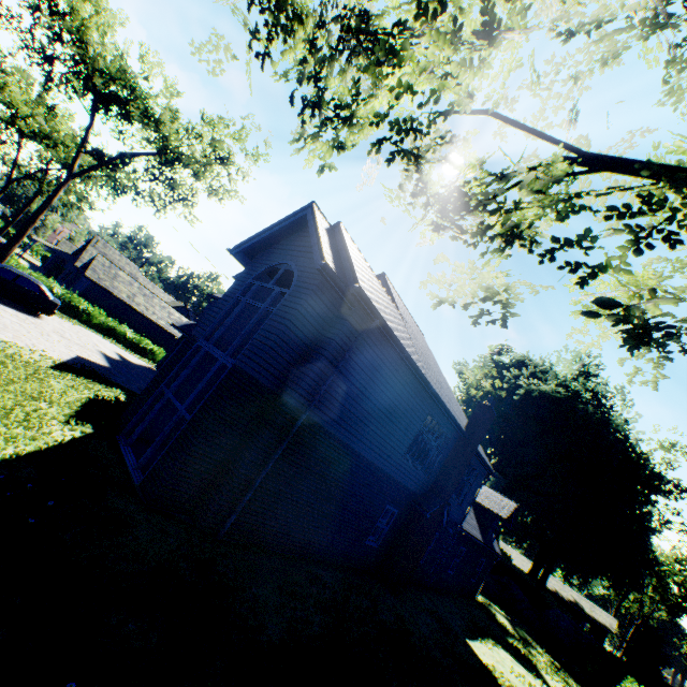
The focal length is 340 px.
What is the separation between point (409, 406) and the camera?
12.4 metres

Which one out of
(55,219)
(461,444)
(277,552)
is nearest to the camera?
(277,552)

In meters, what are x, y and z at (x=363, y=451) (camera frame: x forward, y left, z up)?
(11.27, -0.65, -3.54)

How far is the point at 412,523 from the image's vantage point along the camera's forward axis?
14.2 meters

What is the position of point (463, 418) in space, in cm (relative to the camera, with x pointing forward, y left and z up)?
(1809, -630, -393)

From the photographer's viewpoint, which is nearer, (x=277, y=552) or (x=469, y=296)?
(x=469, y=296)

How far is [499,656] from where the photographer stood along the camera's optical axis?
595 inches

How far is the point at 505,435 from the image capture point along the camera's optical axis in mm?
50875

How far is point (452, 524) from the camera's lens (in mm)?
18062

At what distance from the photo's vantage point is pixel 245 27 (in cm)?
487

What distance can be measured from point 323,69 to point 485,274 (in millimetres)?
2882

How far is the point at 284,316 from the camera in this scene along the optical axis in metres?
8.90

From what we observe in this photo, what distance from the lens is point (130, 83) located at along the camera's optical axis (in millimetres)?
23812

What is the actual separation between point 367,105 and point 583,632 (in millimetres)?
46420

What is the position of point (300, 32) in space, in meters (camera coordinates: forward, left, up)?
(4.91, 0.62, 4.44)

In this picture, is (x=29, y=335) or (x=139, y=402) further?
(x=29, y=335)

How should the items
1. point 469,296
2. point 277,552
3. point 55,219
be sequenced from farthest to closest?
1. point 55,219
2. point 277,552
3. point 469,296

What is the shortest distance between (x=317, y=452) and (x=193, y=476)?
129 inches

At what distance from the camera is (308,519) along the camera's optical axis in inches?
407

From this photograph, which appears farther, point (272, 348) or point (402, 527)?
point (402, 527)

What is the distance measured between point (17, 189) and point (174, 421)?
307 feet

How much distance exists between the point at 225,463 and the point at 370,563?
8.50 m

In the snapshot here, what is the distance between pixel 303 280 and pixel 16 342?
37.7 feet
